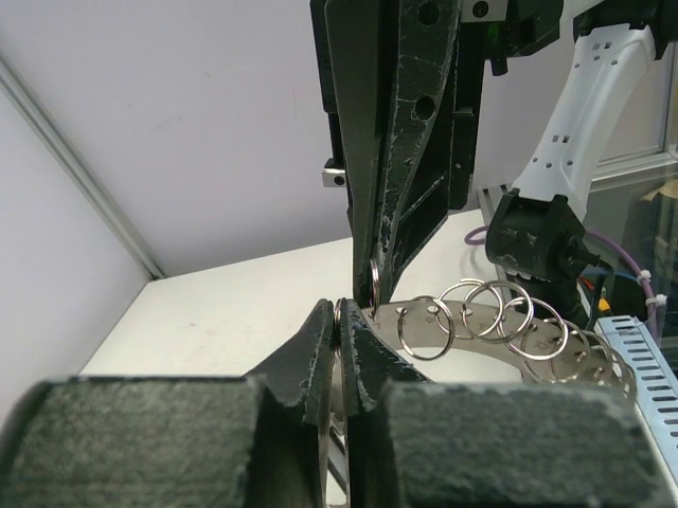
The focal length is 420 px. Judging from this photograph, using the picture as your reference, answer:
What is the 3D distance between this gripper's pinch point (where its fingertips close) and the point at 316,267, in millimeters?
569

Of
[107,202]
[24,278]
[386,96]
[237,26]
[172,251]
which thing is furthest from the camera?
[172,251]

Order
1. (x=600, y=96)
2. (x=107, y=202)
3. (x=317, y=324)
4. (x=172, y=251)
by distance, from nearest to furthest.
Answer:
(x=317, y=324) < (x=600, y=96) < (x=107, y=202) < (x=172, y=251)

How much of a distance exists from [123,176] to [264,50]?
0.395 meters

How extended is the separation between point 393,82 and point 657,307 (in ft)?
1.427

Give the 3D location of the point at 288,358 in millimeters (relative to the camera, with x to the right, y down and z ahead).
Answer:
(-11, 22, 91)

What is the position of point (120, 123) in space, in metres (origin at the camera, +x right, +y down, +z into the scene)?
(-0.396, -0.244, 0.744)

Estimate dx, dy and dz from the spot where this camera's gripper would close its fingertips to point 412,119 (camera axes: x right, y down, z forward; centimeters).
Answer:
(2.8, -7.1, 0.7)

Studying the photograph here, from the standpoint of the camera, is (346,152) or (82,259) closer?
(346,152)

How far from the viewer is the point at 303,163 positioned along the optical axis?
74.0cm

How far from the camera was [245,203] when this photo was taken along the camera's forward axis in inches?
31.92

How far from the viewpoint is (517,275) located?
443 millimetres

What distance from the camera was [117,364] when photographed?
27.53 inches

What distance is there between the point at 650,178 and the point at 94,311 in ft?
3.242

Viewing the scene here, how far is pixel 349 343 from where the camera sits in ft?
0.327

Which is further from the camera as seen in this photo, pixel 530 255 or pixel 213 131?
pixel 213 131

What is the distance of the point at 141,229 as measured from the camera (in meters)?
0.895

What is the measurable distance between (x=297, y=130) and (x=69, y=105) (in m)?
0.419

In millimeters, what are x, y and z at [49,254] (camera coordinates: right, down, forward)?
(-519, -7, 736)

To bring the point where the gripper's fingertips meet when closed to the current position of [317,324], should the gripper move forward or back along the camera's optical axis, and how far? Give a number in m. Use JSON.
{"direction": "back", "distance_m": 0.032}

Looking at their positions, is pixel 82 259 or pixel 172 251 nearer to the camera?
pixel 82 259

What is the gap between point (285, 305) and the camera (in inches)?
26.04

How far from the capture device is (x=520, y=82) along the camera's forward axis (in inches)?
24.46

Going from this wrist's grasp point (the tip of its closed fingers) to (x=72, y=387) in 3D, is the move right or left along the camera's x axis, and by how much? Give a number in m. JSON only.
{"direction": "left", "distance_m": 0.022}

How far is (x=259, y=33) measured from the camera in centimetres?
61.6

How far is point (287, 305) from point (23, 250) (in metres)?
0.462

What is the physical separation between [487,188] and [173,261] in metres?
0.686
